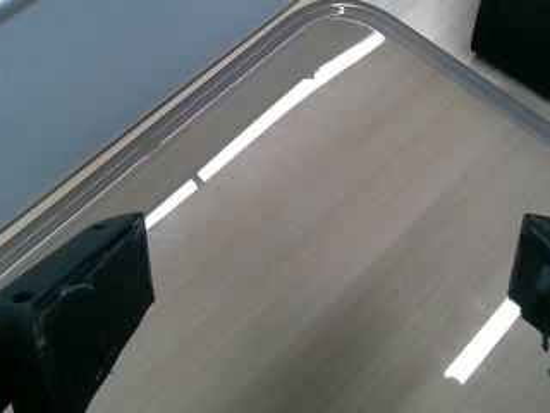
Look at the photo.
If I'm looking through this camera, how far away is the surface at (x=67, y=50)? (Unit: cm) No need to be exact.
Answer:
12 cm
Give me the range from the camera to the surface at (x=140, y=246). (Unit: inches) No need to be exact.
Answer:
3 in
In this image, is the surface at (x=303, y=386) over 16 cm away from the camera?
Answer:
no
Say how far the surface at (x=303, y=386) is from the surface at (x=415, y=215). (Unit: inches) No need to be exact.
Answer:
3 in
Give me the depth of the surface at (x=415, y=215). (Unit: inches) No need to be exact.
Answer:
6 in
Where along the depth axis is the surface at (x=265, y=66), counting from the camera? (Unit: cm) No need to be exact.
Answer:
18 cm
